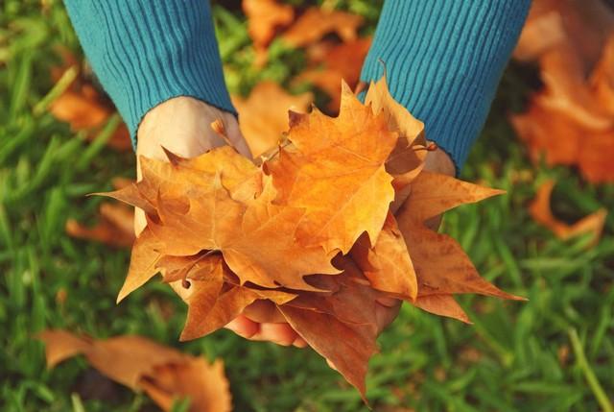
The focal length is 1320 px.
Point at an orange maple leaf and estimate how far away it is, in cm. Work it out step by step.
Position in the image: (338, 171)
Edges: (330, 250), (345, 84)
Size in the image = sqrt((345 - 330)^2 + (250 - 84)^2) = 167 px
Physical size ≈ 10.0 cm
Depth = focal length * physical size / size in the image = 1320 * 10.0 / 167 = 79.0 cm
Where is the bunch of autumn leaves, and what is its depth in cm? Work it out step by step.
Position in the image: (308, 230)
Edges: (138, 238), (498, 192)
Size in the image = sqrt((498 - 138)^2 + (238 - 192)^2) = 363 px
Physical size ≈ 21.9 cm
Depth = focal length * physical size / size in the image = 1320 * 21.9 / 363 = 79.6 cm
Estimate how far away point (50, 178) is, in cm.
111.1
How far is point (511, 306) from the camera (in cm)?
107.9
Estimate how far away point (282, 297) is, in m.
0.77
